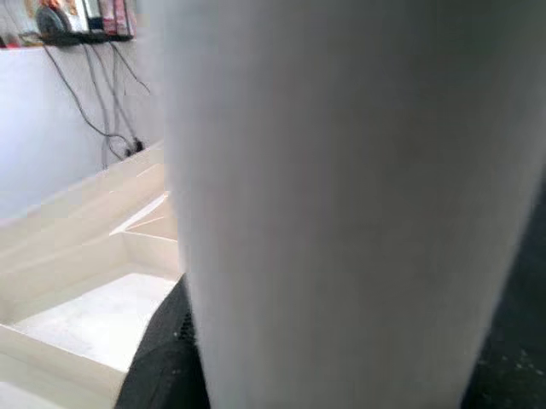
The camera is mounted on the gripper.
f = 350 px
depth of the spot at pixel (x=36, y=319)
Tell me briefly.

Around 23.2 cm.

I'm checking: the spot at pixel (x=351, y=290) further than 2 cm from the camera?

Yes.

What is the distance between the camera and the leg at (x=341, y=204)? Answer in a sentence.

It's 4.6 cm away.

Where along the depth axis is the spot at pixel (x=398, y=37), counting from the camera? Tell me briefly.

Roughly 3.8 cm.

